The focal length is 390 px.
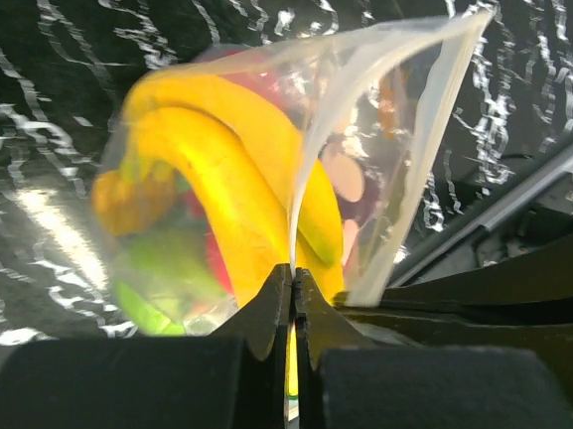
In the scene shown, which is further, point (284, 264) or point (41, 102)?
point (41, 102)

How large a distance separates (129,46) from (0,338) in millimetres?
250

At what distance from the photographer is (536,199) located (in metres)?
0.52

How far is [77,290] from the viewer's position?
0.32 metres

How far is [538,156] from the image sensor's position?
1.681 ft

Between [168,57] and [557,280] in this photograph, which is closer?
[557,280]

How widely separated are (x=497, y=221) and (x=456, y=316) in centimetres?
44.7

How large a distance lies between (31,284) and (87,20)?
204 mm

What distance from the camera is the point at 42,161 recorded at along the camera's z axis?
291 millimetres

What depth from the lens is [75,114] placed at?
0.960ft

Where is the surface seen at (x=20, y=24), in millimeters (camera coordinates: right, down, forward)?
(-179, -128, 268)

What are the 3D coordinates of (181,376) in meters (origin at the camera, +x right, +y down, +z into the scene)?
(-0.009, 0.014, 0.033)

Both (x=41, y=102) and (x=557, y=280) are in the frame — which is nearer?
(x=557, y=280)

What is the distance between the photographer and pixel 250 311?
0.10 m

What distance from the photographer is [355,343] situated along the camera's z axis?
8.0 centimetres

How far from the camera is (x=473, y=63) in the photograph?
427 millimetres

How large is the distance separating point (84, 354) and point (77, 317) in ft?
1.12

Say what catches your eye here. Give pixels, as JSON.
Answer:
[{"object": "bananas", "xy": [228, 182]}]
